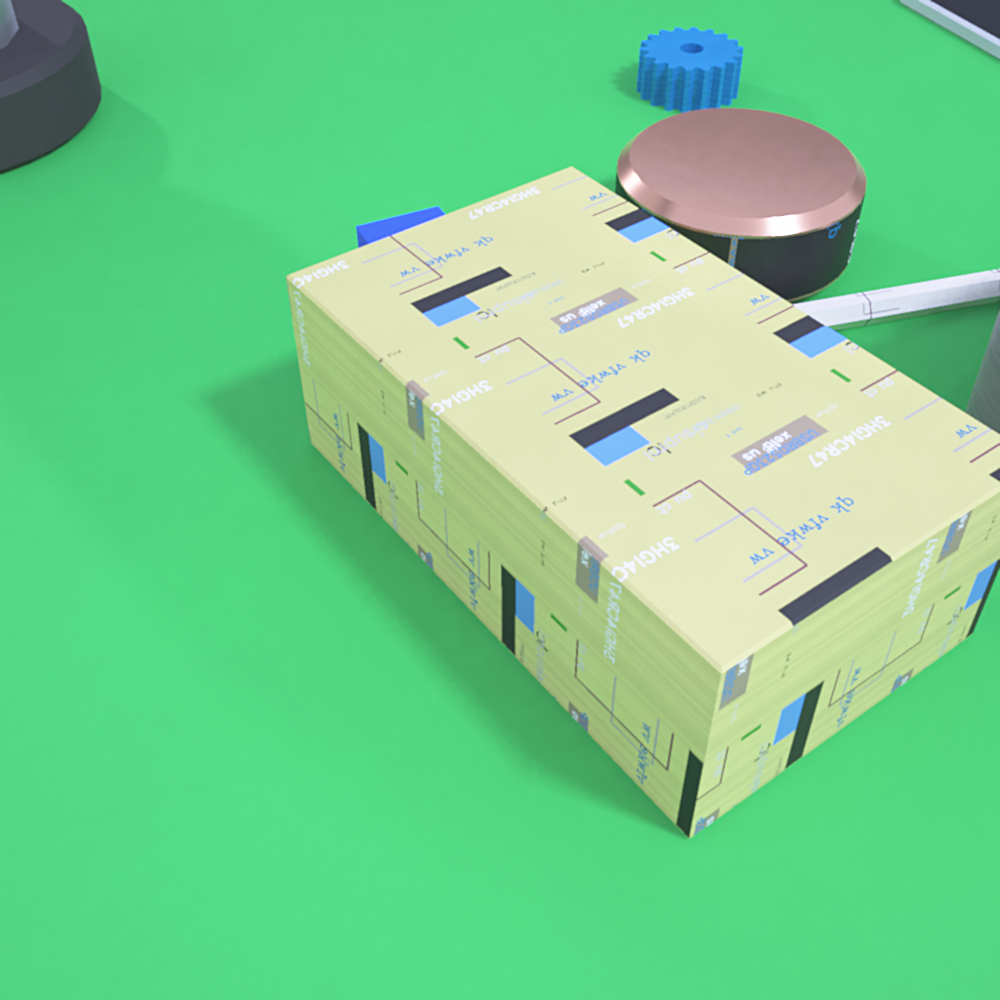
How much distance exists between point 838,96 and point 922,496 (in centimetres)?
32.5

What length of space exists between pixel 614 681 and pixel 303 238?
0.247 metres

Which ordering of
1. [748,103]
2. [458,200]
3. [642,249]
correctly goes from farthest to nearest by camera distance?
1. [748,103]
2. [458,200]
3. [642,249]

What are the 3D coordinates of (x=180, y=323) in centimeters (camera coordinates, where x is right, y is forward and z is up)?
(-10.7, 40.6, 5.9)

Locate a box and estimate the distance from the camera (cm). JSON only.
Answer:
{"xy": [650, 478], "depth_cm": 26.1}

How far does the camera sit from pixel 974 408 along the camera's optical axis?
348mm

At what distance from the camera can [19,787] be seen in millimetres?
276

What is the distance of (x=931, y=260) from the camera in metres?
0.431

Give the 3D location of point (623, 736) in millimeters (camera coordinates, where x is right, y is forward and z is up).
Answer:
(28, 270, -53)

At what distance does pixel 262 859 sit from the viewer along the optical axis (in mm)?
262

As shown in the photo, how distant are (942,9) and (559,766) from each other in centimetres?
45.9

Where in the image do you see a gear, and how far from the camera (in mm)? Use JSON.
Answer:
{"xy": [689, 69], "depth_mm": 501}

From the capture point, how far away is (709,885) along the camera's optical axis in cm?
25.7

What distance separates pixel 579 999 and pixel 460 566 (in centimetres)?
10.9

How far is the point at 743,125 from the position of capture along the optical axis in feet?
1.415

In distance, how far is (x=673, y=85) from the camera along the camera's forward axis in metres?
0.508

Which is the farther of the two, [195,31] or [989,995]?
[195,31]

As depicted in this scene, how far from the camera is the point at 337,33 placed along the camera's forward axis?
57.5 cm

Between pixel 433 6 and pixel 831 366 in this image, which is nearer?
pixel 831 366
